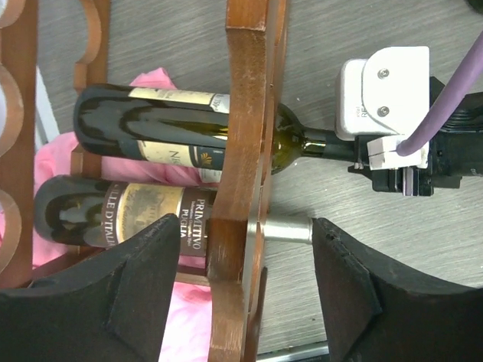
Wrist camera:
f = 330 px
Q: Compute the distance between the fingertips and the green labelled bottle near <91, 212>. I need it in cm.
A: 23.4 cm
Q: Still short of the wine bottle near <143, 124> after the jaws advance 6 cm straight ahead? (Y/N)
A: Y
Q: Lateral offset, tool tip to the wine rack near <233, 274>? I need it in cm.
A: 0.4 cm to the left
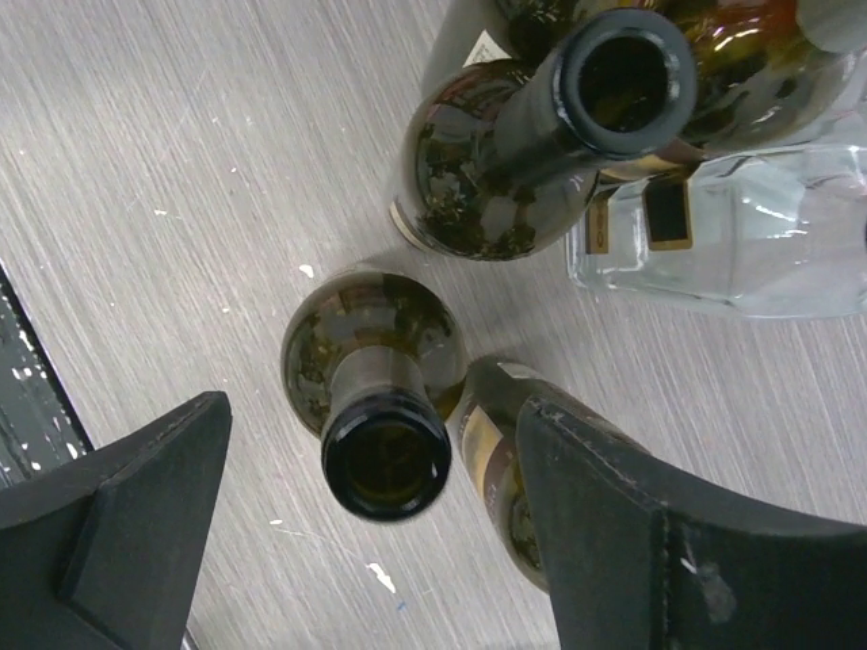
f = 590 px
Q: Compute the distance between the fingertips and the wine bottle near <732, 240>. I need it in cm.
A: 16.4 cm
Q: Still short of the green labelled bottle near <776, 46> after the jaws advance 5 cm straight ahead? (Y/N)
A: Y
Q: Lateral offset, tool tip to the green labelled bottle near <776, 46>? I need it in cm.
A: 13.5 cm to the right
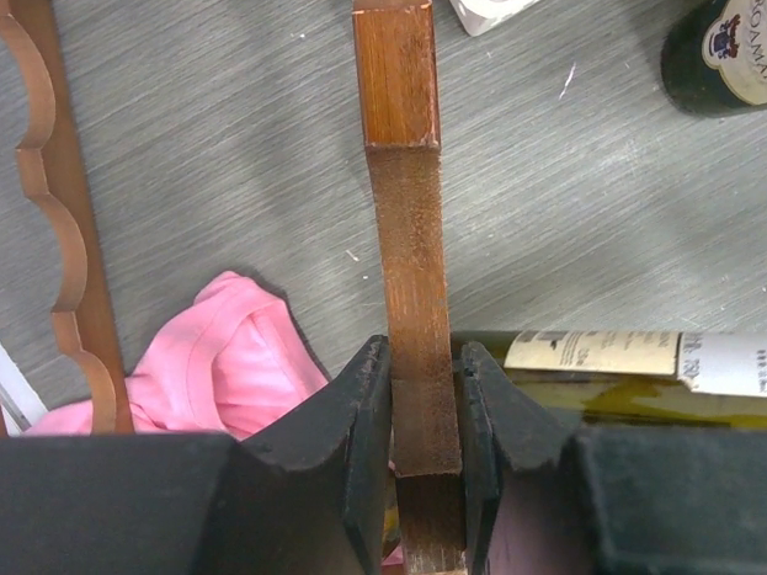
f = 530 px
Q: Compute the distance between the fingertips and the scalloped rail near <73, 223>. I need it in cm.
A: 28.7 cm
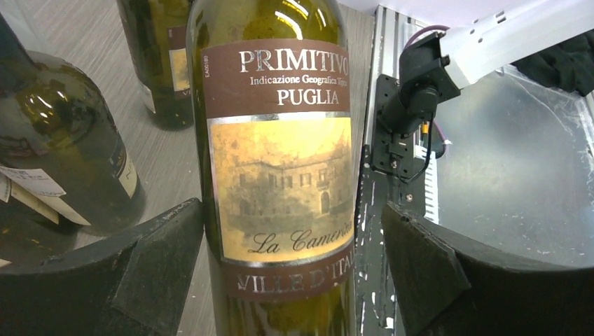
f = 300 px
Q: Compute the distance between the fingertips and the green labelled bottle near <38, 234>. I need it in cm.
A: 23.7 cm
